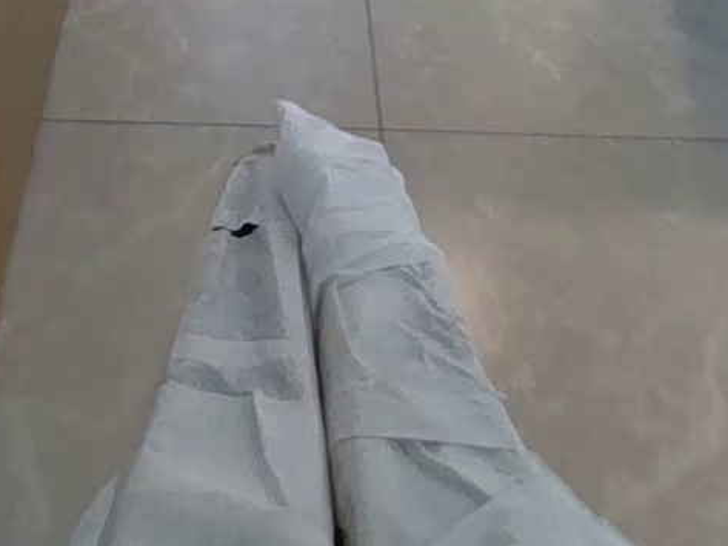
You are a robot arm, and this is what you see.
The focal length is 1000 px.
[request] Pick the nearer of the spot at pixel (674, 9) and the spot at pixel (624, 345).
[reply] spot at pixel (624, 345)
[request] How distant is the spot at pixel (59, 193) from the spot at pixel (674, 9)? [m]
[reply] 0.858
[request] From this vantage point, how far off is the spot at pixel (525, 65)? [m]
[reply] 1.289
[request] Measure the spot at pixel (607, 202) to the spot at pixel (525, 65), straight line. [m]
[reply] 0.242
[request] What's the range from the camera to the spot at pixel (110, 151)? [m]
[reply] 1.104
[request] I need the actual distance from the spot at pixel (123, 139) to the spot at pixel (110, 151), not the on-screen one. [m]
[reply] 0.027
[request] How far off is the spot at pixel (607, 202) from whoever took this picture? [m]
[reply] 1.145
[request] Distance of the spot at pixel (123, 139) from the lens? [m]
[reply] 1.121
